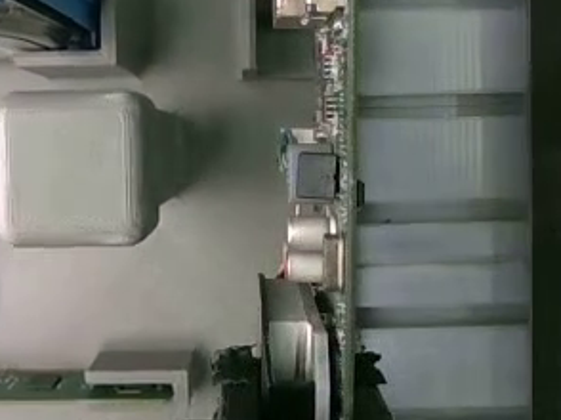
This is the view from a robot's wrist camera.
Q: Is a plain raised block visible? Reply YES or NO.
A: YES
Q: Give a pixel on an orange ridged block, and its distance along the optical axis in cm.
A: Not in the image
